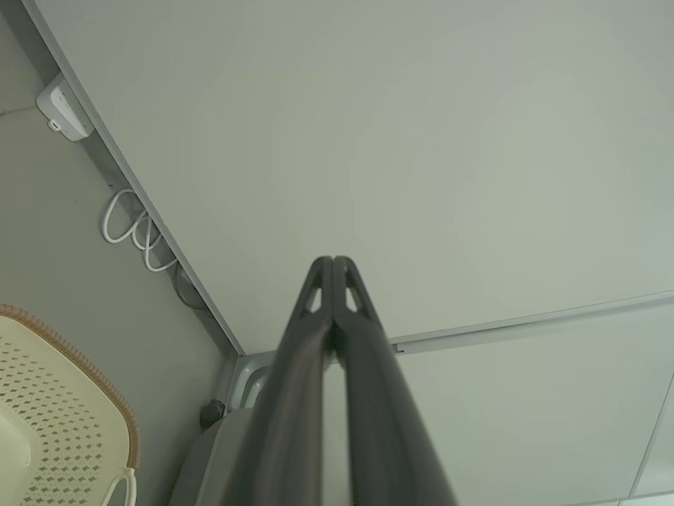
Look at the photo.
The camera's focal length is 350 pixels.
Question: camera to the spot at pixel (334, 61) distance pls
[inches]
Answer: 21.1

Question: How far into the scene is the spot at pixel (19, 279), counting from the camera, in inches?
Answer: 19.4

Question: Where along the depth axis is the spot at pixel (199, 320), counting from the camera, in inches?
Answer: 36.1

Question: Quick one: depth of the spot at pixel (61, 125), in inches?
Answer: 23.3

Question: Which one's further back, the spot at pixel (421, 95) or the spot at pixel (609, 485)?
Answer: spot at pixel (609, 485)

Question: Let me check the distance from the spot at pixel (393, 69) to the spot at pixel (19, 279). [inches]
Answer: 25.6

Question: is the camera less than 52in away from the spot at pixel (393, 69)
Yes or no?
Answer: Yes.

